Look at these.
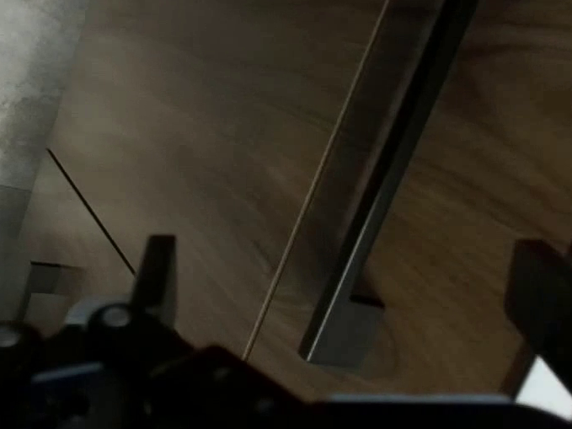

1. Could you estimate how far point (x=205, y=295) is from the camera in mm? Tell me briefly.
Around 443 millimeters.
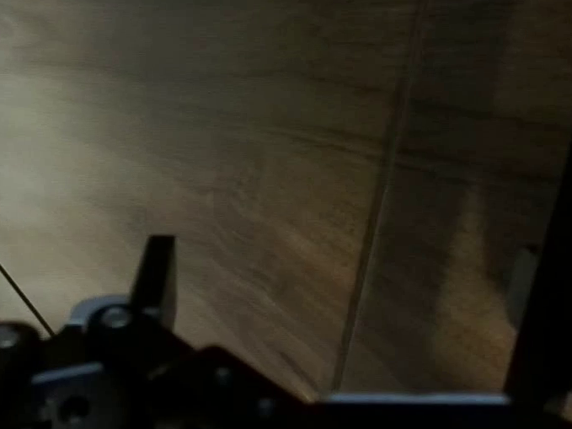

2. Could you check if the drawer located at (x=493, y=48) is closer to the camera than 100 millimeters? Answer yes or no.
no
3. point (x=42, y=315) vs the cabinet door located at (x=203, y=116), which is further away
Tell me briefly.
Point (x=42, y=315).
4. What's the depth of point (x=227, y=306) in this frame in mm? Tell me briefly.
287 millimeters, roughly.
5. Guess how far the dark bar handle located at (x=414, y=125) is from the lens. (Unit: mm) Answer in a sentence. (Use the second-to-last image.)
It's 270 millimeters away.
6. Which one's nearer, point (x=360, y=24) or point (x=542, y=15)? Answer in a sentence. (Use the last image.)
Point (x=542, y=15) sits closer.
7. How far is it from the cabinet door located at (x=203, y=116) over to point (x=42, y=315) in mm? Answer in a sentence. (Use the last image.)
That's roughly 269 millimeters.
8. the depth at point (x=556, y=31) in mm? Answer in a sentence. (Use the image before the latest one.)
It's 259 millimeters away.
